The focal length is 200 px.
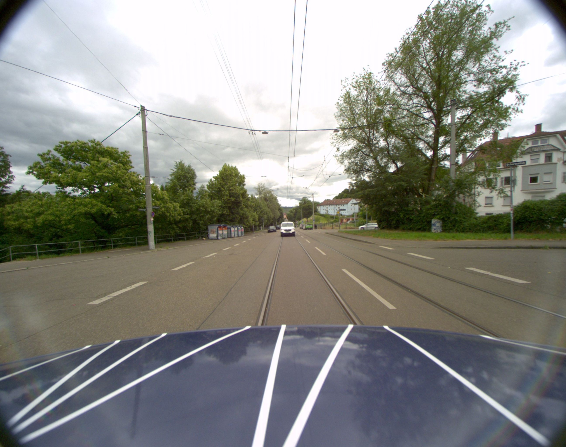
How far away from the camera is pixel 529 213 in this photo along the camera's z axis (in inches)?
479

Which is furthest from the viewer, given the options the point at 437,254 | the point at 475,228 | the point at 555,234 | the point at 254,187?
the point at 254,187

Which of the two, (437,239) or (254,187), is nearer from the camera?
(437,239)

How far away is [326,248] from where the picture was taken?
42.4ft

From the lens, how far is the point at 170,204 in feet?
68.8

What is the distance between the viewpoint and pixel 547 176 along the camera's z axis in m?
30.2

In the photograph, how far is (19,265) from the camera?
11335mm

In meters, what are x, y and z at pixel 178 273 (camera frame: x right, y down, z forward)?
(-3.91, 1.78, 7.38)

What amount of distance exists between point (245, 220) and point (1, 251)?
26.3 m

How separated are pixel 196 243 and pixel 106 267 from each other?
11549 millimetres

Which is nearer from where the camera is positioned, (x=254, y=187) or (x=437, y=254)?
(x=437, y=254)

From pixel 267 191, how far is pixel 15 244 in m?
58.4

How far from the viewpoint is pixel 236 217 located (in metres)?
34.1

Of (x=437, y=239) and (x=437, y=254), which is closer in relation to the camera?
(x=437, y=254)

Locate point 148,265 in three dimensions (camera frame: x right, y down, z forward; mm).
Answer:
(-6457, 1877, 9439)

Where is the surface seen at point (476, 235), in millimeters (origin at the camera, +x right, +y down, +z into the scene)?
(12488, 629, 12903)

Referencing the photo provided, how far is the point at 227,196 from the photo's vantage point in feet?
103

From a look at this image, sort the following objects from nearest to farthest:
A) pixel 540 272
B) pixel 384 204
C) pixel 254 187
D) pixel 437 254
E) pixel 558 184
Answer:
pixel 540 272
pixel 437 254
pixel 384 204
pixel 558 184
pixel 254 187

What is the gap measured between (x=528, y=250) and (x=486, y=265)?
5029mm

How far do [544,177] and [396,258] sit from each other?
4190 cm

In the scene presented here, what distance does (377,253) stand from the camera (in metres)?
10.0

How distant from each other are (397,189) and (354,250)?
36.2ft

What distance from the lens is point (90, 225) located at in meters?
17.7
